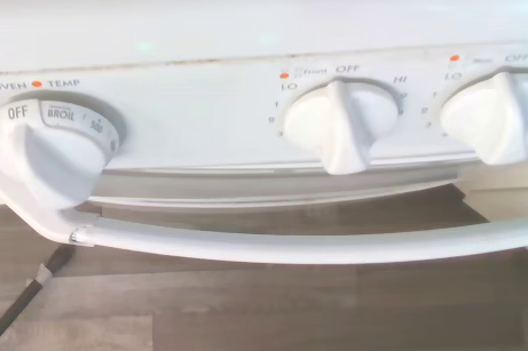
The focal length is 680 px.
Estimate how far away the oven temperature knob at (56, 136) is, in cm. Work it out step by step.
Actual size ≈ 4.1 cm
Endpoints: (20, 179), (83, 106)
Size in the image = √((83 − 20)² + (179 − 106)²) = 96 px
Depth = focal length × actual size / size in the image = 680 × 4.1 / 96 = 29.0 cm
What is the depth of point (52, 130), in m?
0.288
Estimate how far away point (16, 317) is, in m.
1.142
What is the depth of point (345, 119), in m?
0.289
